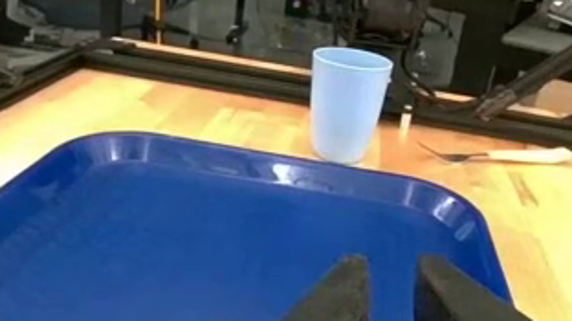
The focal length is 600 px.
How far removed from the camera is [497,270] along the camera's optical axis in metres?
0.400

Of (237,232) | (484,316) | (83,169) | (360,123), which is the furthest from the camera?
(360,123)

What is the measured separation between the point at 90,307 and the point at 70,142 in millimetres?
185

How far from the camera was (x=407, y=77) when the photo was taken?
740 millimetres

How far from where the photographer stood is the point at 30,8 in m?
2.591

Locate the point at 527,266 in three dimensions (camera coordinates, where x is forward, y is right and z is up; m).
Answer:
(0.455, 0.192, -0.085)

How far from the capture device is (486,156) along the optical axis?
0.667 metres

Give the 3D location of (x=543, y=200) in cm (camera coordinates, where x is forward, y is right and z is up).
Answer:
(58.5, 26.3, -4.1)

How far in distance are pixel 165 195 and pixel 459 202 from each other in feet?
0.807

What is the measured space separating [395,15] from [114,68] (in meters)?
0.391

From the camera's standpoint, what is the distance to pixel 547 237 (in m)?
0.507

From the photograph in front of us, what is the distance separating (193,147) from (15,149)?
155 millimetres

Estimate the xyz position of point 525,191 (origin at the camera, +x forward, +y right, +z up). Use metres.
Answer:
(0.599, 0.249, -0.032)

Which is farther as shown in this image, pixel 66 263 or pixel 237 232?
pixel 237 232

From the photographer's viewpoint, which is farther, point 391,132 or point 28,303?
point 391,132

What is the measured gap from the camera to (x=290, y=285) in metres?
0.396

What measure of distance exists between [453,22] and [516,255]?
0.824 m

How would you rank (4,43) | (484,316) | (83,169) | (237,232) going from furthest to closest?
(4,43) → (83,169) → (237,232) → (484,316)

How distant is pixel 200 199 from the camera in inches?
19.39

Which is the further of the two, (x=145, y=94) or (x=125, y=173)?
(x=145, y=94)

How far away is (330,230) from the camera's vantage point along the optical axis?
0.471 m

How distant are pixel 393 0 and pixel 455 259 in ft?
0.853

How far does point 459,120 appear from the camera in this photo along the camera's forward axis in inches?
29.57
